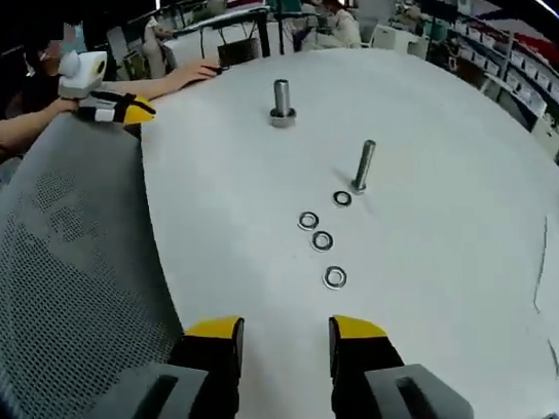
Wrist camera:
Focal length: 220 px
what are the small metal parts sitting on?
a white table
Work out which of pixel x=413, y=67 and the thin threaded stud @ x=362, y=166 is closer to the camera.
The thin threaded stud @ x=362, y=166.
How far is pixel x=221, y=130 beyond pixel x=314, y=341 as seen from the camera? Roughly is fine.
164 mm.
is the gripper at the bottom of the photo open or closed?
open
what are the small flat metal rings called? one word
washers
